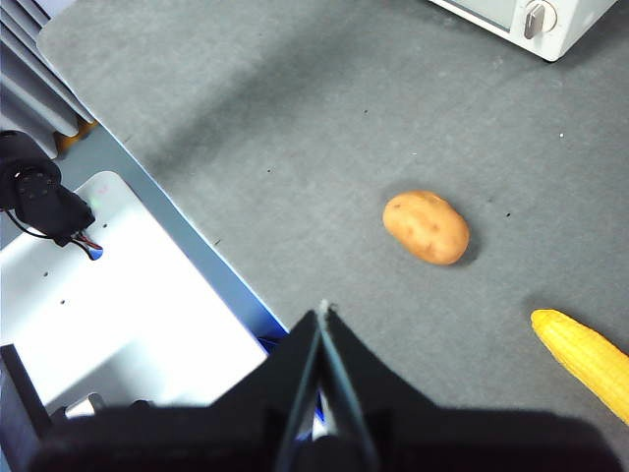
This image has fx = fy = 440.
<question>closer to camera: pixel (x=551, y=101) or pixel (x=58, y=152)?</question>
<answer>Pixel (x=551, y=101)</answer>
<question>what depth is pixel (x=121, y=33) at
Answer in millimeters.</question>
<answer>699 millimeters</answer>
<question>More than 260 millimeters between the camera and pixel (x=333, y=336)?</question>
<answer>No</answer>
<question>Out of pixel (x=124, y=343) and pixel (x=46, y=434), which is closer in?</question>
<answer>Pixel (x=46, y=434)</answer>
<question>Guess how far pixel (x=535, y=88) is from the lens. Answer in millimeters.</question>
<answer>522 millimeters</answer>
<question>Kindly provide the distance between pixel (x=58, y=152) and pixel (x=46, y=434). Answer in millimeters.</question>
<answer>1608 millimeters</answer>
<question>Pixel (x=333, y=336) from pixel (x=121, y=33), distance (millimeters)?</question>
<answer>753 millimeters</answer>
